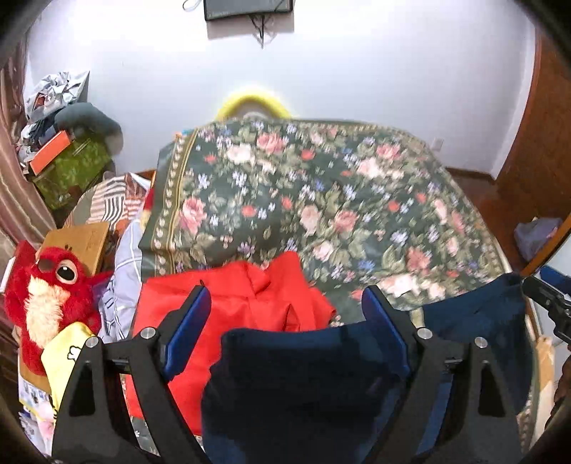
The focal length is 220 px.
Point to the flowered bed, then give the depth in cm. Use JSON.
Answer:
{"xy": [357, 214], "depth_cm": 35.6}

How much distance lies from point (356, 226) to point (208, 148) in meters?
0.296

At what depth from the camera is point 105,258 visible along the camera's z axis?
475 millimetres

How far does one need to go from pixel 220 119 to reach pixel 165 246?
3.247 ft

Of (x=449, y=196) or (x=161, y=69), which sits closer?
(x=449, y=196)

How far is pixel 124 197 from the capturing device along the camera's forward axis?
0.604 meters

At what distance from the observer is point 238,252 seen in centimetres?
32.7

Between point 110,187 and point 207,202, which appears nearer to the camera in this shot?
point 207,202

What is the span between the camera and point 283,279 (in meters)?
0.270

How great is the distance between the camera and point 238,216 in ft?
1.075

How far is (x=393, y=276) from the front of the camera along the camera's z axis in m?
0.267

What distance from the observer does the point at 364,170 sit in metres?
0.409

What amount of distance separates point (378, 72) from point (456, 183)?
2.814ft

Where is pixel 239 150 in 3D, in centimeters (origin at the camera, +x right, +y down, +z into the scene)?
(-8.5, -14.7, 37.6)

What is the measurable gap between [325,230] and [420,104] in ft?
4.088

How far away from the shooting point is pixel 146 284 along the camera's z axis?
0.259m

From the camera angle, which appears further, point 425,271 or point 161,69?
point 161,69

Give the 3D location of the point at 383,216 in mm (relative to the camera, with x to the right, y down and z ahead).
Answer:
(161, -23, 340)
